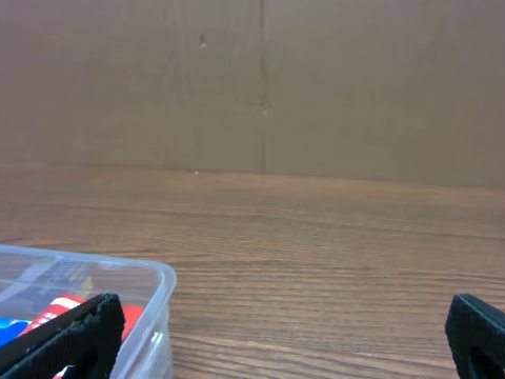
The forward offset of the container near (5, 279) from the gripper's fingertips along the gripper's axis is 15 centimetres.
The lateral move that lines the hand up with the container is 23 centimetres to the left.
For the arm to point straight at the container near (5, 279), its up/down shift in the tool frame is 11 centimetres down.
